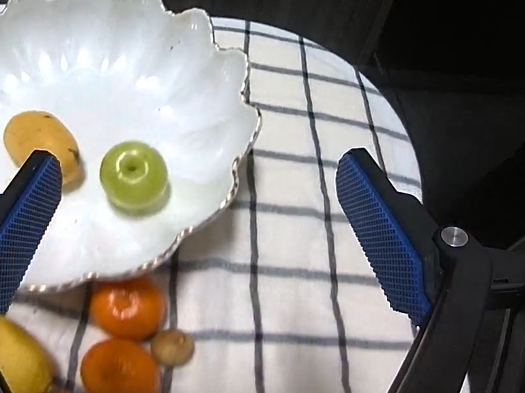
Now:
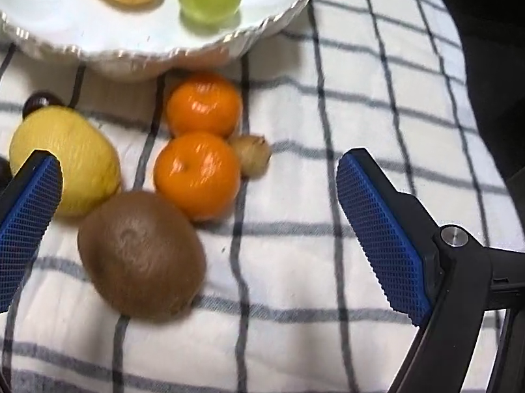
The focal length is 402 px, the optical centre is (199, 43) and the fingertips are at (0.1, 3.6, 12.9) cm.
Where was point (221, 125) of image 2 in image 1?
[143, 330]
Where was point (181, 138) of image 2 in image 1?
[104, 342]
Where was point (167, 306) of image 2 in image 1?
out of view
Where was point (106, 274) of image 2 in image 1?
out of view
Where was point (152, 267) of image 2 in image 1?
out of view
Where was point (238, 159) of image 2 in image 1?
[158, 362]
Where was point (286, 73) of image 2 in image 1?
[217, 254]
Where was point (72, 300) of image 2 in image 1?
out of view
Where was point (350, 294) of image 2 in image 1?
out of view
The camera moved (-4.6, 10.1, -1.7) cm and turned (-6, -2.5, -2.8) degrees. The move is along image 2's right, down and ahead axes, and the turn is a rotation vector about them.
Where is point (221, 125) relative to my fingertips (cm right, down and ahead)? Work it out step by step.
In image 1: (143, 330)
Lens distortion: too large to triangulate
Estimated depth ≈ 23.0 cm
Right of the camera = (x - centre x) · depth / focal length = (221 - 199) · 23.0 / 402 = 1.3 cm
Down from the camera = (y - centre y) · depth / focal length = (125 - 43) · 23.0 / 402 = 4.7 cm
Offset = (right, down, depth) - fingertips = (1.3, 4.7, 23.0) - (0.1, 3.6, 12.9) = (1.2, 1.1, 10.1) cm
Would closing now pinch that exact spot? no
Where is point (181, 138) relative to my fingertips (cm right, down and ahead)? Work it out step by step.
In image 1: (104, 342)
Lens distortion: too large to triangulate
Estimated depth ≈ 21.3 cm
Right of the camera ≈ -1.0 cm
Down from the camera ≈ 5.2 cm
Offset = (right, down, depth) - fingertips = (-1.0, 5.2, 21.3) - (0.1, 3.6, 12.9) = (-1.1, 1.6, 8.4) cm
Would closing now pinch that exact spot? no
